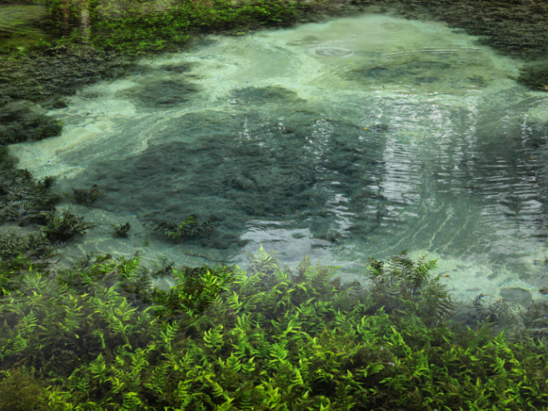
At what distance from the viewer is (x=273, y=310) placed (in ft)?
10.1

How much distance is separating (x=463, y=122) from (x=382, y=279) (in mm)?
2693

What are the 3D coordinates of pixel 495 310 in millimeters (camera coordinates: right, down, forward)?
(1319, 623, 2994)

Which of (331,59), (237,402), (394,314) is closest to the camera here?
(237,402)

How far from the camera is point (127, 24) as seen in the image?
882 cm

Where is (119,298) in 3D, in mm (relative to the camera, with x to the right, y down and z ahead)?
(-924, 563, 3203)

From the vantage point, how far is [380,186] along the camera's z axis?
4351 mm

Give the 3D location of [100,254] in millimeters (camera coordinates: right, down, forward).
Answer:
(-1199, 345, 3731)

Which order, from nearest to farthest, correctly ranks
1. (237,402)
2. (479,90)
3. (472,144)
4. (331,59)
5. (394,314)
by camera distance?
(237,402)
(394,314)
(472,144)
(479,90)
(331,59)

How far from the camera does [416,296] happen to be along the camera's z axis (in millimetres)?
3136

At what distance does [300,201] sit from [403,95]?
97.1 inches

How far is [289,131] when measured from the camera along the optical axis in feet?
17.1

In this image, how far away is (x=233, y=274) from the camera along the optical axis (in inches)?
133

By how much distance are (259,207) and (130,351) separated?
1.66 metres

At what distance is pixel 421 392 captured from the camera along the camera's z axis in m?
2.48

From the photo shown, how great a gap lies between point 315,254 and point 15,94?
4.47 metres

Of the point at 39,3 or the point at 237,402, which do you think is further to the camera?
the point at 39,3

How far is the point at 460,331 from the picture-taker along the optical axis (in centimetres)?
286

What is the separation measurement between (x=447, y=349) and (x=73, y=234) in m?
2.75

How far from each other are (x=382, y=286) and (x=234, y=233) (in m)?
1.22

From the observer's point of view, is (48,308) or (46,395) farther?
(48,308)

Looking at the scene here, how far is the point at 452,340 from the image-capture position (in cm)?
275
